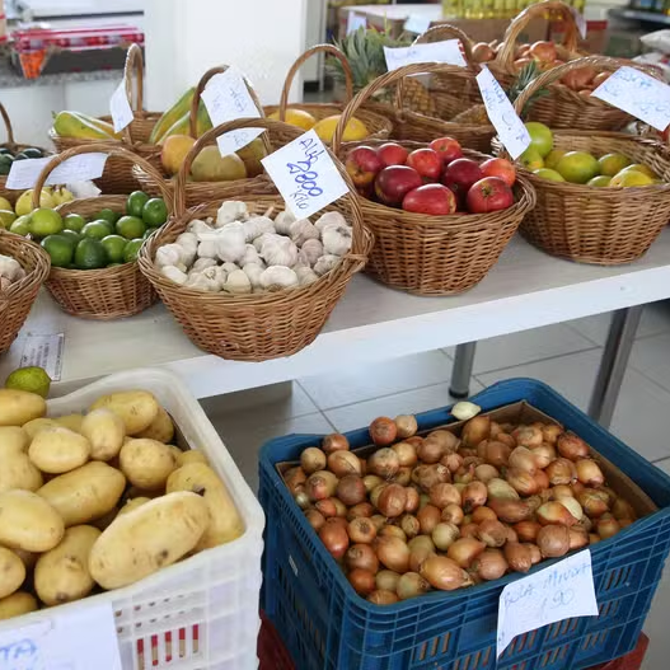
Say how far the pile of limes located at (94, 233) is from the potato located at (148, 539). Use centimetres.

62.6 centimetres

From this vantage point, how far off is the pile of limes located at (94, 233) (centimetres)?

146.7 centimetres

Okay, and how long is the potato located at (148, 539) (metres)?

0.130 metres

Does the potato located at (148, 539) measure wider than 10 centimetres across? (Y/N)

N

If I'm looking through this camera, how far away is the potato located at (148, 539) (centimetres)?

94.6 centimetres

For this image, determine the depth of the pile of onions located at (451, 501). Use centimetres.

135.8 centimetres

